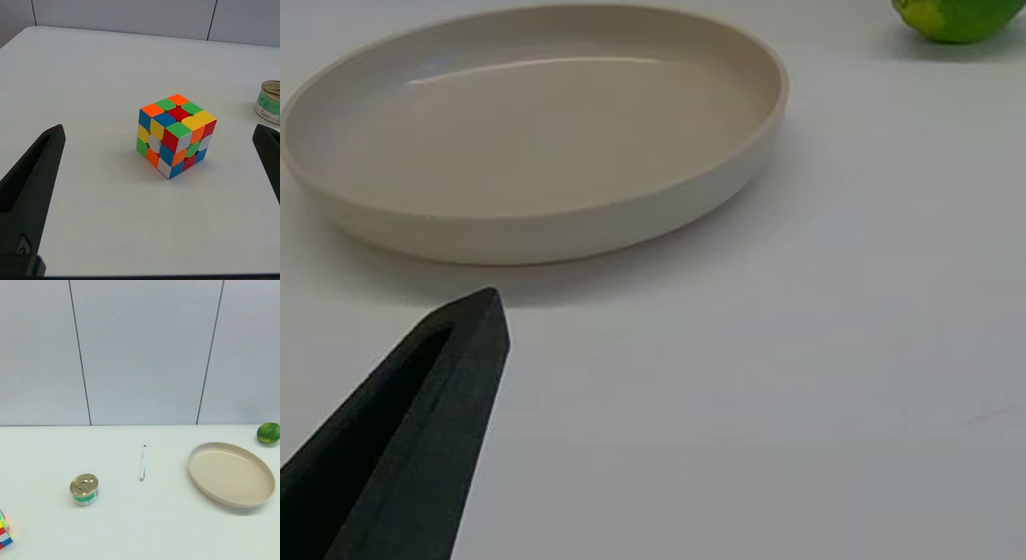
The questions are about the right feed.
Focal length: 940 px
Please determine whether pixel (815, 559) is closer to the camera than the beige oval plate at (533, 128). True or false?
True

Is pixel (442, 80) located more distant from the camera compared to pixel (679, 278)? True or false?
True

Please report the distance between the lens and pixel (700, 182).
~327 millimetres

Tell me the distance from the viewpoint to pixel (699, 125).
~415 millimetres

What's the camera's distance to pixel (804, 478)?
~245 millimetres

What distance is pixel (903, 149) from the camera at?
~393 millimetres

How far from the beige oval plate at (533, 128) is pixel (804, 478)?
~236 millimetres

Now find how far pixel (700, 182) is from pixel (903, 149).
~113 millimetres

